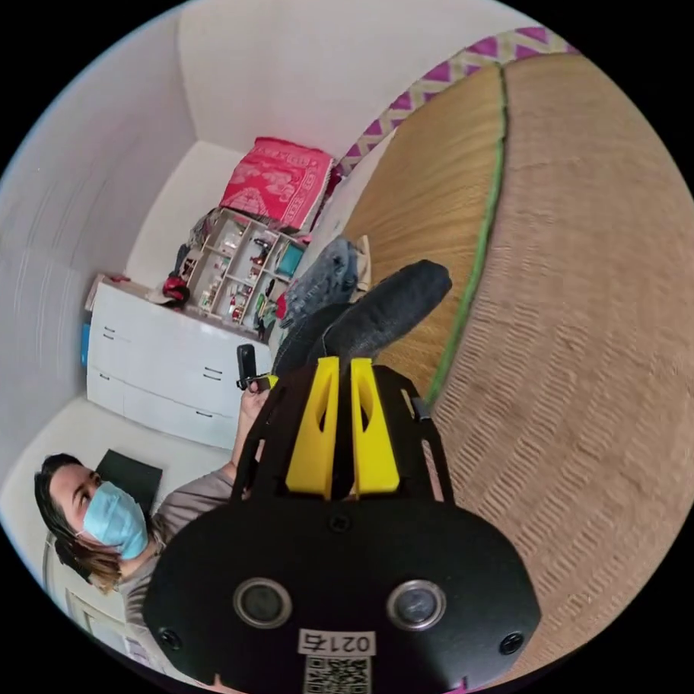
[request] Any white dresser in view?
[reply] Yes
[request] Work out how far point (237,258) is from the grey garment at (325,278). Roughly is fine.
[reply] Somewhere around 7ft.
